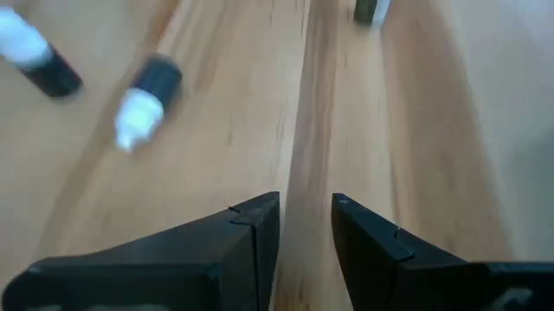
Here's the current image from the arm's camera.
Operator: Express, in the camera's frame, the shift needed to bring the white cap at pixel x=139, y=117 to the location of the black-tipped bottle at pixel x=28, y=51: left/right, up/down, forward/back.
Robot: left by 0.051 meters, up by 0.030 meters, back by 0.002 meters
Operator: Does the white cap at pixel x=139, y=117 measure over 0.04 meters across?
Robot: no
